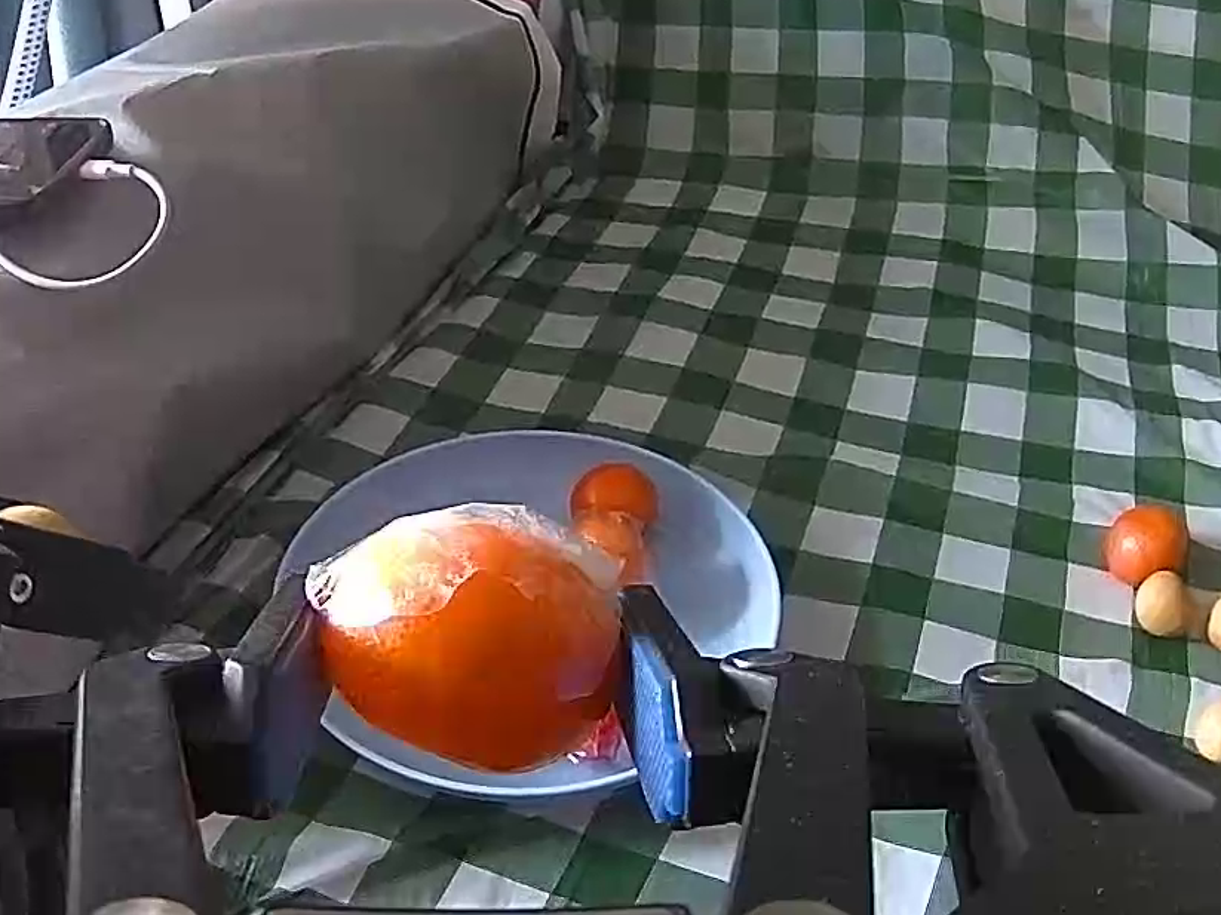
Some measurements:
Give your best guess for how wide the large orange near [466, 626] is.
About 34 millimetres

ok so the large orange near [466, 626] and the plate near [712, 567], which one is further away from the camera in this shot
The plate

